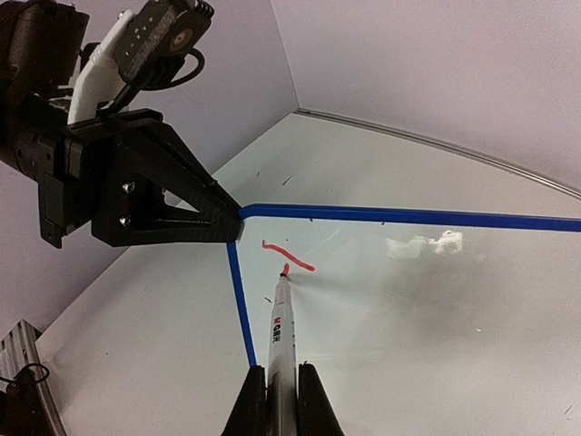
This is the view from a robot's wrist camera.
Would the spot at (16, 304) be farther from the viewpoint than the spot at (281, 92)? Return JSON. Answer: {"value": false}
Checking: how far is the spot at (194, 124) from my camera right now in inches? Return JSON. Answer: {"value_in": 21.5}
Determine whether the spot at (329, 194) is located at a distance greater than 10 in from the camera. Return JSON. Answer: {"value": true}
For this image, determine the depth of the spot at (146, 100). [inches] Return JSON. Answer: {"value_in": 18.1}
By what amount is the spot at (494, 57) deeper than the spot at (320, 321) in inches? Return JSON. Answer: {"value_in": 7.0}
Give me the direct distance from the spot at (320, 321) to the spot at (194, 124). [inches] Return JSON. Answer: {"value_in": 18.8}
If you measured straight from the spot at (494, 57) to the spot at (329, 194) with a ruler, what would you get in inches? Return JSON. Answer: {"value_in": 13.4}
